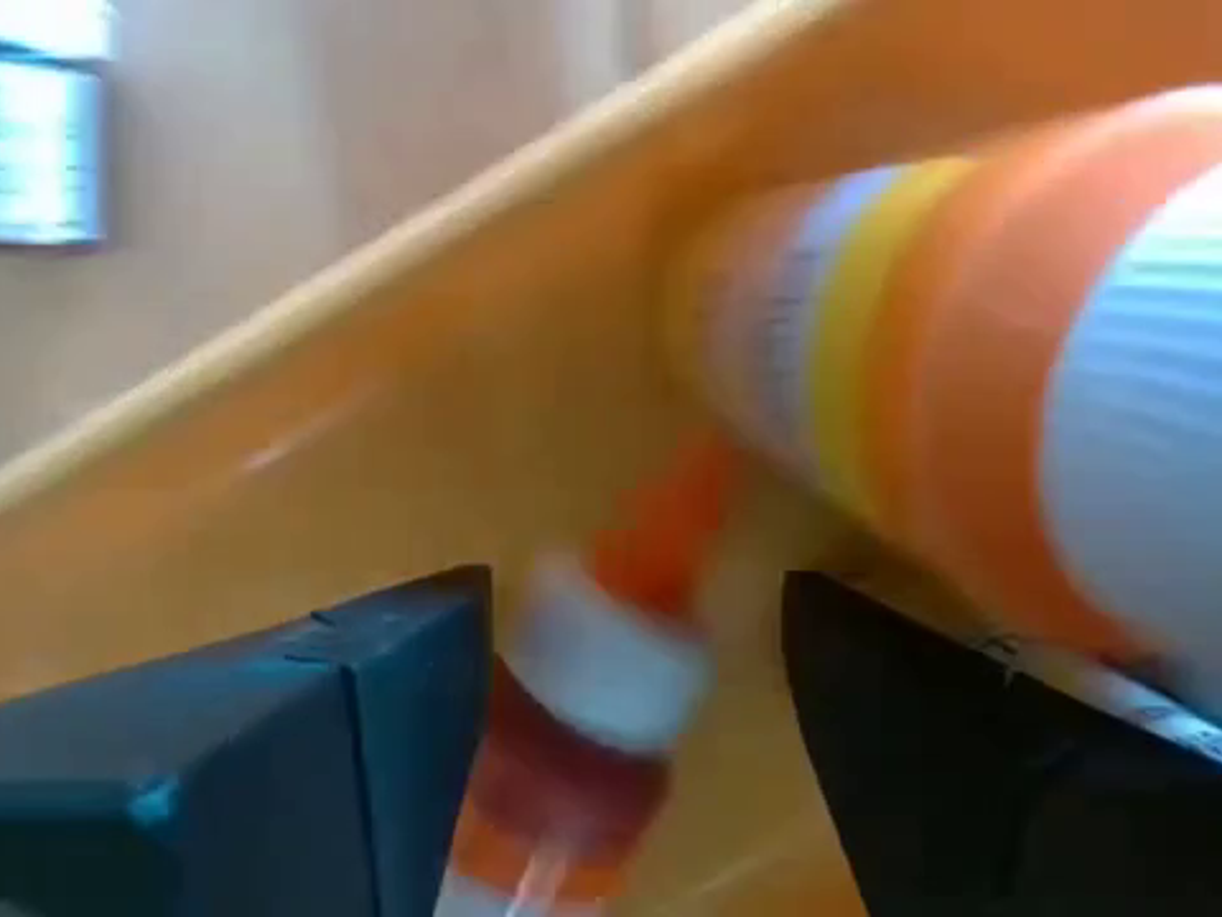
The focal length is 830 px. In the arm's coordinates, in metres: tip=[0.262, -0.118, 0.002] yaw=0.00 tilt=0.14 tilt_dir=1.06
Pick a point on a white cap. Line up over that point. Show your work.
White cap: at (594, 668)
Where the gripper would land: (651, 597)
Error right in the picture ≈ -0.008 m
Error up in the picture ≈ -0.007 m
Picture right, in the arm's axes = (cos(yaw), sin(yaw)) = (cos(0.00), sin(0.00)) = (1.000, 0.000)
Picture up, in the arm's axes = (-sin(yaw), cos(yaw)) = (0.000, 1.000)
Move = error right × picture right + error up × picture up = -0.008 × (1.000, 0.000) + (-0.007) × (0.000, 1.000) = (-0.008, -0.007) m
Goal = tip + move = (0.262, -0.118) + (-0.008, -0.007) = (0.254, -0.125) m
Length of the move = √((-0.008)² + (-0.007)²) = 0.011 m
Lined up before the move (within 0.02 m)? 0.011 < 0.02, so yes
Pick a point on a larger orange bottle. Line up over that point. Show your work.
Larger orange bottle: at (1014, 357)
Where the gripper would land: (651, 597)
Error right in the picture ≈ 0.015 m
Error up in the picture ≈ 0.037 m
Picture right, in the arm's axes = (cos(yaw), sin(yaw)) = (cos(0.00), sin(0.00)) = (1.000, 0.000)
Picture up, in the arm's axes = (-sin(yaw), cos(yaw)) = (0.000, 1.000)
Move = error right × picture right + error up × picture up = 0.015 × (1.000, 0.000) + 0.037 × (0.000, 1.000) = (0.015, 0.037) m
Goal = tip + move = (0.262, -0.118) + (0.015, 0.037) = (0.277, -0.081) m
Length of the move = √(0.015² + 0.037²) = 0.040 m
Lined up before the move (within 0.02 m)? 0.040 ≥ 0.02, so no
